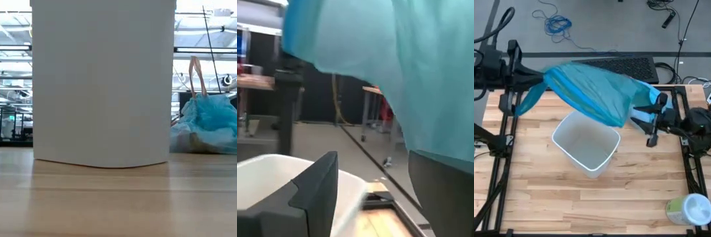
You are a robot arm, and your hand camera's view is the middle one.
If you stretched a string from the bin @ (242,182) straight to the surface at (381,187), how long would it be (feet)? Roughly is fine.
It's about 2ft.
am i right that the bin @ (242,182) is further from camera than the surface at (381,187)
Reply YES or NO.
NO
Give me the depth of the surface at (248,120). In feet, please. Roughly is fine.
Approximately 10ft.
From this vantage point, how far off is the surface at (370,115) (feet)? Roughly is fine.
It's roughly 15ft from the lens.
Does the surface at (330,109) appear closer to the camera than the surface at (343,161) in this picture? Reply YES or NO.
NO
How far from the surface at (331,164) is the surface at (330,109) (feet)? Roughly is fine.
They're about 15ft apart.
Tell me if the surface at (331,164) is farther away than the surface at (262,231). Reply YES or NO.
YES
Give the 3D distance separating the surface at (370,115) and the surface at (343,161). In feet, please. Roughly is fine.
Around 5ft.
